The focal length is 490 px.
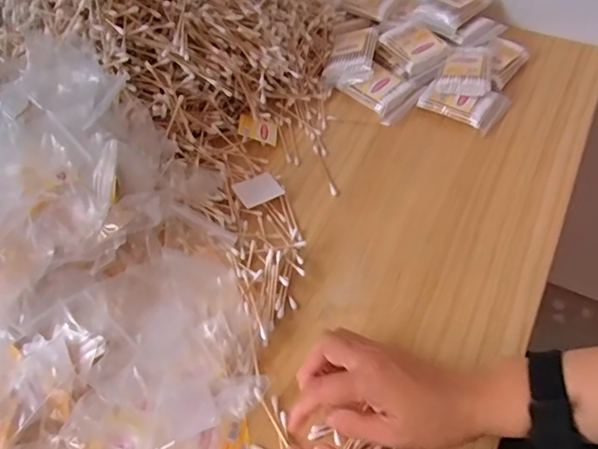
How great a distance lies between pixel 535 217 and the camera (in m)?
0.48

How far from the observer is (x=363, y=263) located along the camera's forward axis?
0.46 metres

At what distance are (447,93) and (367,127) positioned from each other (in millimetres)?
97

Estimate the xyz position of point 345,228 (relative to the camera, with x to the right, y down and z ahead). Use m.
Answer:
(0.046, 0.004, 0.484)

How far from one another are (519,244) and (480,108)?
15.9 cm

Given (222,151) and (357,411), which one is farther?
(222,151)

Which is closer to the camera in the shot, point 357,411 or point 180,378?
point 357,411

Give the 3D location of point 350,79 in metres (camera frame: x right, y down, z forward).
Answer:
(0.060, -0.170, 0.576)

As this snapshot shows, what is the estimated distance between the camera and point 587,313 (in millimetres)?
973

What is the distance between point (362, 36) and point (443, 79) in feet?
0.40

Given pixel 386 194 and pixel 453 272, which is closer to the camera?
pixel 453 272

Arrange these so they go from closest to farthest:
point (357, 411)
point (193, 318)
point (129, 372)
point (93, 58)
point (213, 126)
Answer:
point (357, 411) < point (129, 372) < point (193, 318) < point (93, 58) < point (213, 126)

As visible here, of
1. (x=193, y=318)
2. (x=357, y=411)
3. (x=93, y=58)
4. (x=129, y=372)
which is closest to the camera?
(x=357, y=411)

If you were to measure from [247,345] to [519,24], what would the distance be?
526mm

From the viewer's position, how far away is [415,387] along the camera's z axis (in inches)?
12.74

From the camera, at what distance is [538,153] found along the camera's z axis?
1.689ft

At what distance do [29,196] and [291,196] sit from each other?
23.8 cm

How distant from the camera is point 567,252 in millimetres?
934

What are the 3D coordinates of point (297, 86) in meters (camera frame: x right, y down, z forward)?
(-0.002, -0.164, 0.587)

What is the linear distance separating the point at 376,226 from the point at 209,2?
0.30 metres

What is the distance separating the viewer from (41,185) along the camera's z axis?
41.6 cm

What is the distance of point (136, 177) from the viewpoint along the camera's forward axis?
449 millimetres

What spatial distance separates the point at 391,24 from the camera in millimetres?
634
